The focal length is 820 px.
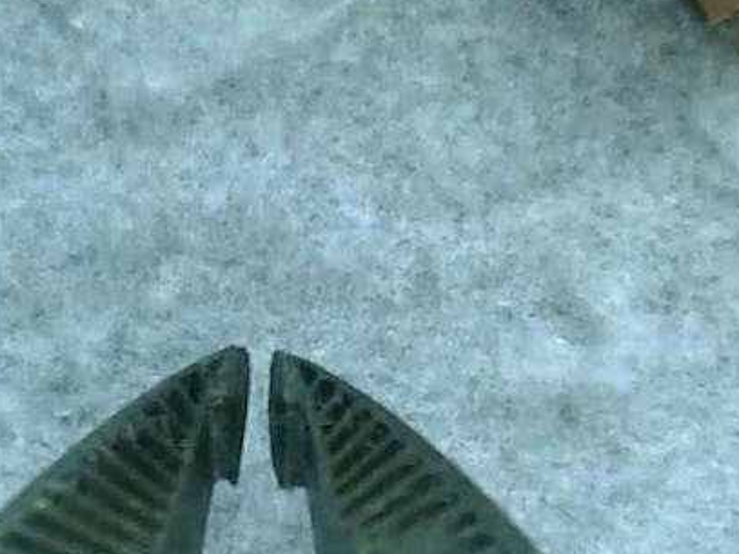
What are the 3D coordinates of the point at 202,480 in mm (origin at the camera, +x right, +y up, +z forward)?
(-21, -25, 101)

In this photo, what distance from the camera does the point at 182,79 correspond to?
0.455 feet

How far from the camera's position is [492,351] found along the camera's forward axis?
140mm

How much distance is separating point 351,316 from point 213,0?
0.06 metres

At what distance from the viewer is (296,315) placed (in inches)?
5.40

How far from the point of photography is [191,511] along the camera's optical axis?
9.7 cm

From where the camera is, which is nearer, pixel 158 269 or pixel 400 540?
pixel 400 540

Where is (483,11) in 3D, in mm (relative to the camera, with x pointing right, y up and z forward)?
(20, 47, 145)

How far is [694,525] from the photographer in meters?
0.14

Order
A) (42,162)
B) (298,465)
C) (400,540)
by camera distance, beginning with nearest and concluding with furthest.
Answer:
(400,540) → (298,465) → (42,162)

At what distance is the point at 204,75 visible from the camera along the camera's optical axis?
0.456 ft

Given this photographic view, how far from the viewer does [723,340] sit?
144 mm

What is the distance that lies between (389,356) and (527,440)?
0.03 m

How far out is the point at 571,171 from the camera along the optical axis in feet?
0.47

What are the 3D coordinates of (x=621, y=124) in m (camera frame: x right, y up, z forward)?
(0.044, 0.027, 0.146)

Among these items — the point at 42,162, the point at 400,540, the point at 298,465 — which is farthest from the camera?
the point at 42,162

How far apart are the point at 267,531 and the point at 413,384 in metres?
0.03

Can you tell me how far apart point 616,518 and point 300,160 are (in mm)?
79

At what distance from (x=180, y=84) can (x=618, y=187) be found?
7.8 centimetres

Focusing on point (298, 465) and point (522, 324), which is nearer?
point (298, 465)

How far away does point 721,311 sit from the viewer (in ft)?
0.47

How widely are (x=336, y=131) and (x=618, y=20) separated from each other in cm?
5.5

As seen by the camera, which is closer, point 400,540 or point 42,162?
point 400,540
